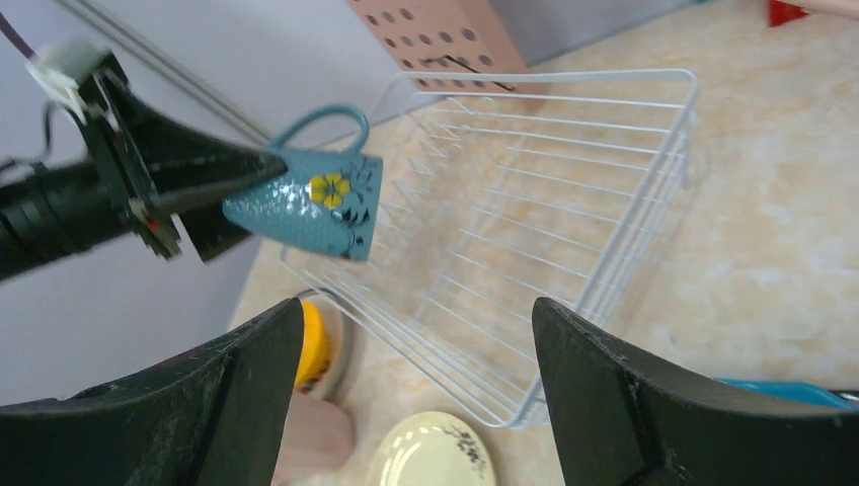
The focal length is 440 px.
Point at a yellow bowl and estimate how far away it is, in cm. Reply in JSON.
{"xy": [314, 348], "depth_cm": 54.1}
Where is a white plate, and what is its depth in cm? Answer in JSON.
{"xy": [431, 455], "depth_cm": 43.5}
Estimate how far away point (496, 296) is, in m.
0.48
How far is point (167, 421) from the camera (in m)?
0.07
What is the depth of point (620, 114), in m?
0.50
